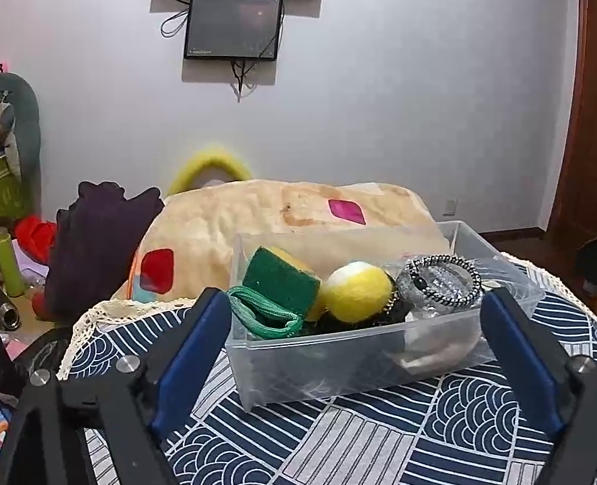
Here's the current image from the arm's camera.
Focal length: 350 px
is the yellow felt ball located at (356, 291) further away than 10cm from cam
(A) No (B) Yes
(B)
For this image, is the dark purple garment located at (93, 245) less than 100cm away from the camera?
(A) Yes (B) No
(A)
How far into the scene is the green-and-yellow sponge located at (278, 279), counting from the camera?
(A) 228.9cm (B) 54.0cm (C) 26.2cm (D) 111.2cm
(C)
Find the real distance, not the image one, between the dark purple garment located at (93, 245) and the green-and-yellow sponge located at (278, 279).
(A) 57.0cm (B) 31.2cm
(A)
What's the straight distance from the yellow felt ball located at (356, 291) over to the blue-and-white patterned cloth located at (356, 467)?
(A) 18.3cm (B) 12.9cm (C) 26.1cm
(B)
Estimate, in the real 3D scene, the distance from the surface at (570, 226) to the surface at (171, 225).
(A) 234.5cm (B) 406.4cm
(A)
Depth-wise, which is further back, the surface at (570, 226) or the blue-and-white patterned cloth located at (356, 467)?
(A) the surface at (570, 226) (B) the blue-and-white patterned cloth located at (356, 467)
(A)
